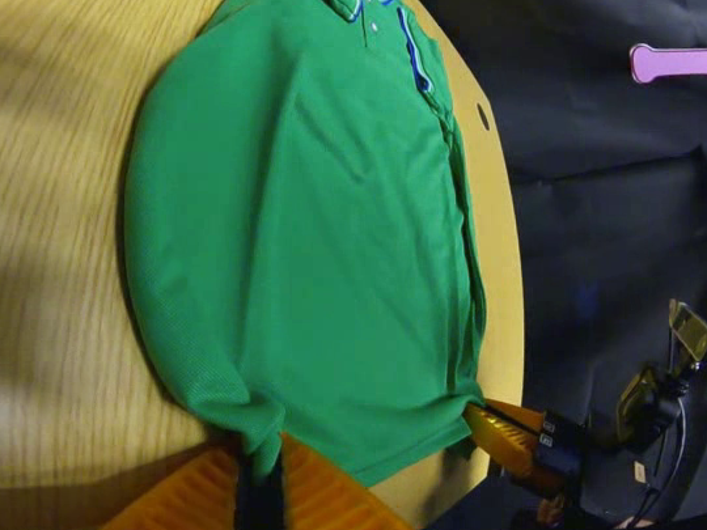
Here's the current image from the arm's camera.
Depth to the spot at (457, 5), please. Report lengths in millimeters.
538 mm.
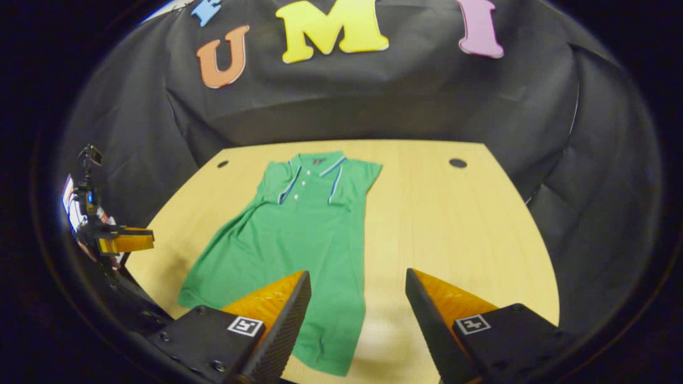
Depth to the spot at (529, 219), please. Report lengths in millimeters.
285 mm.
